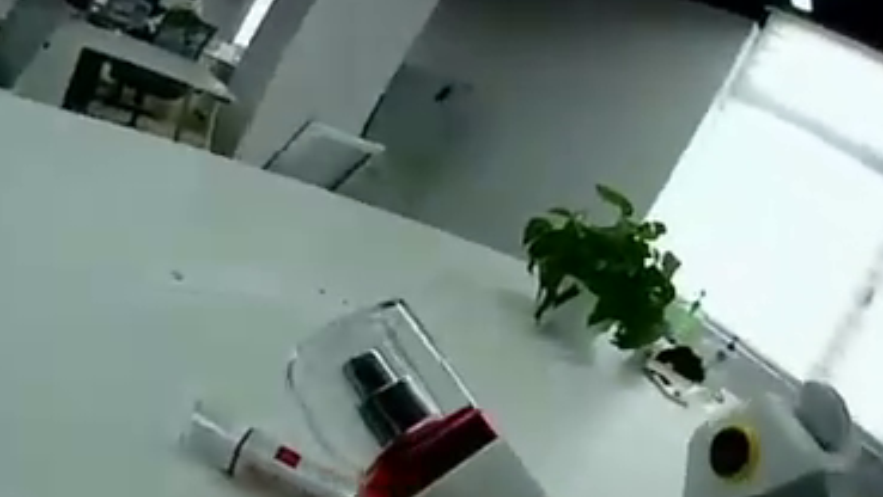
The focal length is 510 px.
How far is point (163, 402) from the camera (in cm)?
29.7
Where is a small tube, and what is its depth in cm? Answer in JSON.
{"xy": [242, 452], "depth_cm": 27.6}
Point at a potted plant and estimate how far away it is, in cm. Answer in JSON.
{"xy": [613, 268], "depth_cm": 98.8}
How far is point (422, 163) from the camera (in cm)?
340.5
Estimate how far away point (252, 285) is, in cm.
52.9
